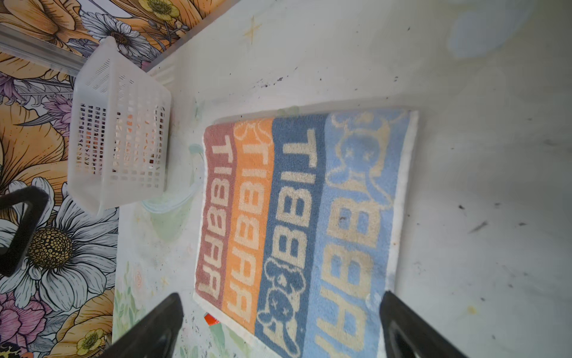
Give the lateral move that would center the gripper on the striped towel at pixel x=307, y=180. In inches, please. Estimate: 1 in to the right.
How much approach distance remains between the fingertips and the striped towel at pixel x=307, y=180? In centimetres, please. 12 cm more.
